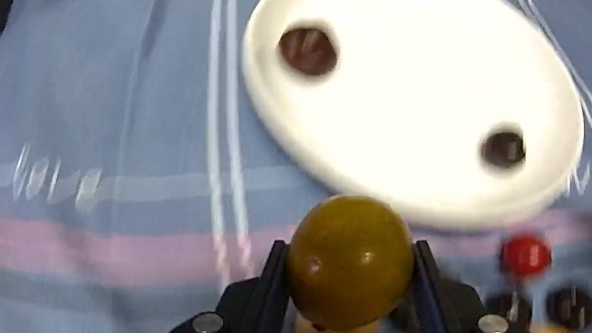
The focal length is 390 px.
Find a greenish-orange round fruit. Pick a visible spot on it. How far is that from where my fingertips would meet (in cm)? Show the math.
Where the fingertips would meet: pixel (347, 252), depth ≈ 13.1 cm
Greenish-orange round fruit: pixel (349, 263), depth ≈ 10.1 cm
Forward = object depth - fingertip depth = 10.1 - 13.1 = -3.0 cm
Right of the fingertips ≈ 0.1 cm
Down from the fingertips ≈ -0.5 cm
Straight-line distance = sqrt(forward^2 + right^2 + down^2) = sqrt((-3.0)^2 + 0.1^2 + (-0.5)^2) = 3.0 cm
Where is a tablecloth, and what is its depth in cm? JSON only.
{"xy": [62, 128], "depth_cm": 21.4}
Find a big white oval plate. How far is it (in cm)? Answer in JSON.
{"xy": [413, 90], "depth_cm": 28.3}
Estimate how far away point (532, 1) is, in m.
0.378
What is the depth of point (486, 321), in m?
0.076
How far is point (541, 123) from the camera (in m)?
0.281
